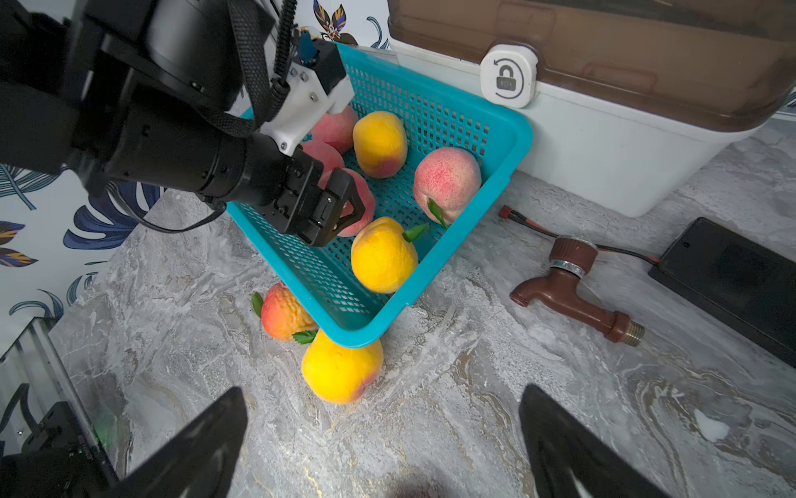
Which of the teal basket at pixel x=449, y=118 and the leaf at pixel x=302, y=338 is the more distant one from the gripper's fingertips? the teal basket
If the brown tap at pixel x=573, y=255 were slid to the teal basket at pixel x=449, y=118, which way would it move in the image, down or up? up
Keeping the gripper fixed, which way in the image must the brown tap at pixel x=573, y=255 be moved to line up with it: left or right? left
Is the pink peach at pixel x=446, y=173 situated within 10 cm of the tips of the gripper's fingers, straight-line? no
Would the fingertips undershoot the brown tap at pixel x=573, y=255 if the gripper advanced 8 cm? yes
